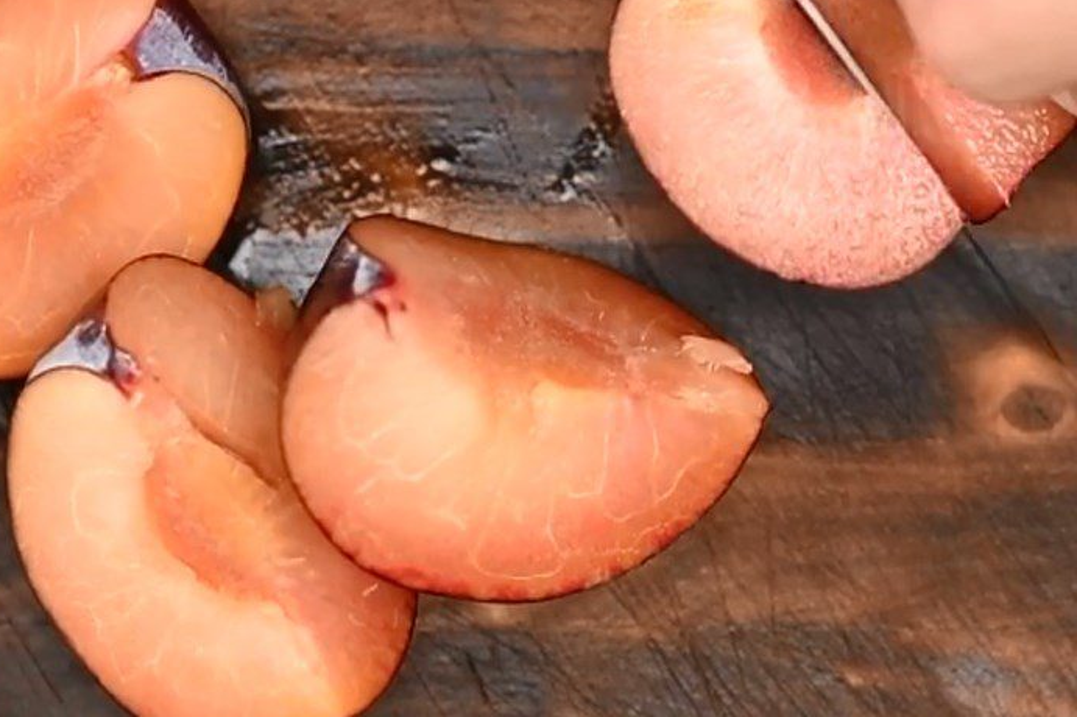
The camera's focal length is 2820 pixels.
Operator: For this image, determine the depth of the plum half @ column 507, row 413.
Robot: Close to 30.2 centimeters.
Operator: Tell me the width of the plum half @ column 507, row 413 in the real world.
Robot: Maybe 3.8 centimeters.
